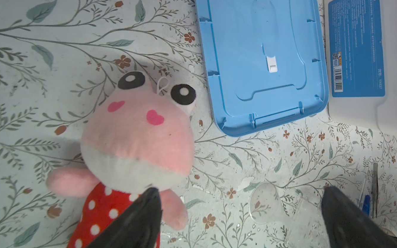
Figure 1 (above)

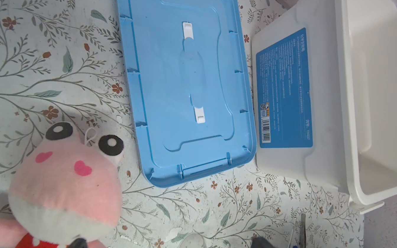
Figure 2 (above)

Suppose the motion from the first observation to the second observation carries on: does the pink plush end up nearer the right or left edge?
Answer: left
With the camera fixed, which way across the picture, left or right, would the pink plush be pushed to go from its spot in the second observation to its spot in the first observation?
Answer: right
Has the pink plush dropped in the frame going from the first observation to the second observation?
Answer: yes
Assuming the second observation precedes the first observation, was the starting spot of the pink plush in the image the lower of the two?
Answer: yes
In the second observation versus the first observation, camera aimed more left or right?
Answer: right
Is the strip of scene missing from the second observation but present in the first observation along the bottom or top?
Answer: bottom
